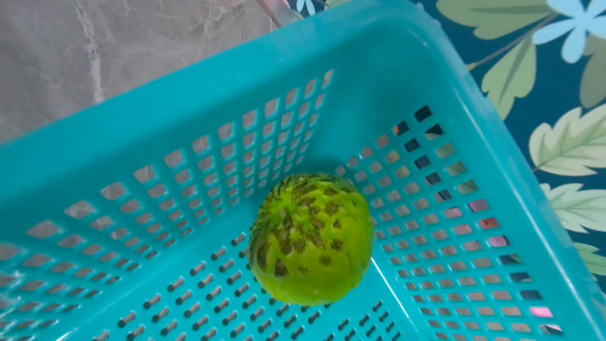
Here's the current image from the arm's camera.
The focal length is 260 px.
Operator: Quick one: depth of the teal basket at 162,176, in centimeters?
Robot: approx. 10.0 cm
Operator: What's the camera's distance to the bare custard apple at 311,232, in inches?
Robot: approx. 5.0 in
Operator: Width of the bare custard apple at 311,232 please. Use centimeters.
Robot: approx. 6.5 cm
